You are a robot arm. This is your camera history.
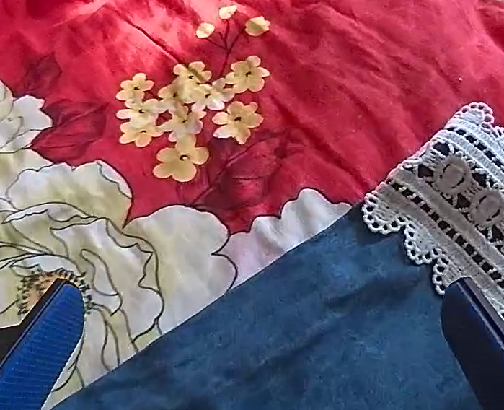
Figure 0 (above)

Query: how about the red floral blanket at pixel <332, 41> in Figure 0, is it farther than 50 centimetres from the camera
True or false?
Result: False
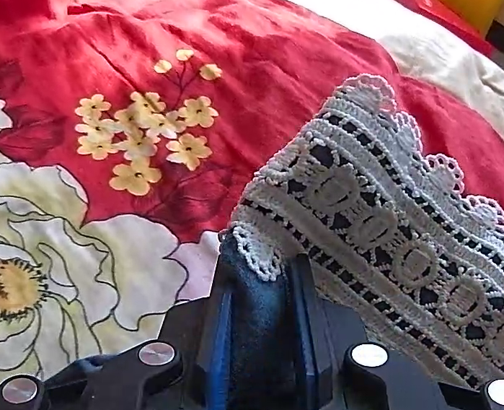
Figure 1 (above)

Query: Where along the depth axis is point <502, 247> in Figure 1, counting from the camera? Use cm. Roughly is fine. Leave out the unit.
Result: 11
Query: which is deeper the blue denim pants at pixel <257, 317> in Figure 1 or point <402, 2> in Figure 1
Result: point <402, 2> in Figure 1
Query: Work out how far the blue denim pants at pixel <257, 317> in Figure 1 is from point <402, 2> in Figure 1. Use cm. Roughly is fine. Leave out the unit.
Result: 124
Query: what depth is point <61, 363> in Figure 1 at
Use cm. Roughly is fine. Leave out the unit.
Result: 18
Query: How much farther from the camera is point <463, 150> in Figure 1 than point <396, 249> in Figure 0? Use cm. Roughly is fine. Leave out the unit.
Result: 12
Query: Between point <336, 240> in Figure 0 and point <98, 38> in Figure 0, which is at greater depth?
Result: point <98, 38> in Figure 0
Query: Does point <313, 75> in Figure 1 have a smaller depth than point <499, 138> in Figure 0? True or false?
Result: False
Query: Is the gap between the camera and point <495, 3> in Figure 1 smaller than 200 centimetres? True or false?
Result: True
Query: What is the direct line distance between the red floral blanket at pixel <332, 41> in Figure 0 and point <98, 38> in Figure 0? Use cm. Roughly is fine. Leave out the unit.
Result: 17
